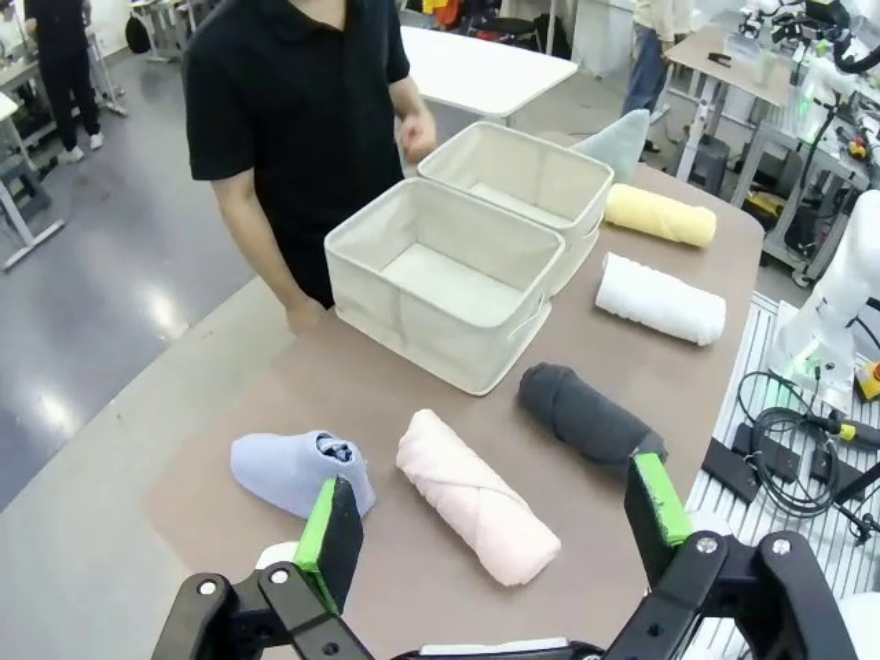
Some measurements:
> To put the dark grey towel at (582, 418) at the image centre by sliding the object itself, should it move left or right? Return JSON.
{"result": "left"}
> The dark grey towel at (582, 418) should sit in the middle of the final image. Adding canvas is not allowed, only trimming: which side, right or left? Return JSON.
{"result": "left"}
